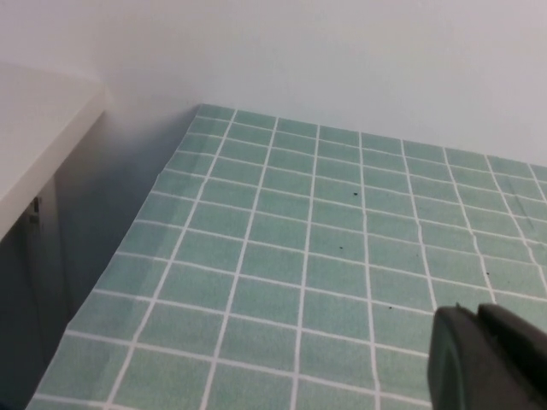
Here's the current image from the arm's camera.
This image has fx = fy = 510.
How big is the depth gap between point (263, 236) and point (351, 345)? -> approx. 72mm
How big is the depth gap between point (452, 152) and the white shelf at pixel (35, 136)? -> approx. 80mm
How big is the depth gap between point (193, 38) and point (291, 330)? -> approx. 190mm
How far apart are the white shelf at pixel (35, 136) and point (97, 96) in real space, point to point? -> approx. 100mm
